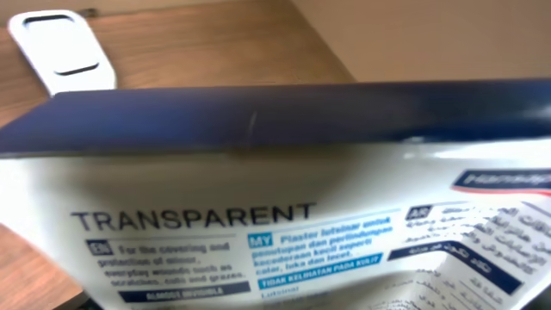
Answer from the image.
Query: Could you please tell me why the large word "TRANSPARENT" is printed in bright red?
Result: It's actually printed in dark lettering.
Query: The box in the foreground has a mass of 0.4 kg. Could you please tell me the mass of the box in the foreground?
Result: The box in the foreground has a mass of 0.4 kg.
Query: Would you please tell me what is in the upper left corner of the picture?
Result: It is a white, elongated object with rounded corners and a dark outline on part of it, though I can't tell exactly what it is.
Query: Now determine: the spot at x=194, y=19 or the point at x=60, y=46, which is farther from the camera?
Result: the spot at x=194, y=19
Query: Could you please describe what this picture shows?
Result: A white and navy box of Hansaplast transparent plasters is seen up close, with a brown wood-look surface and a white rounded object behind it.
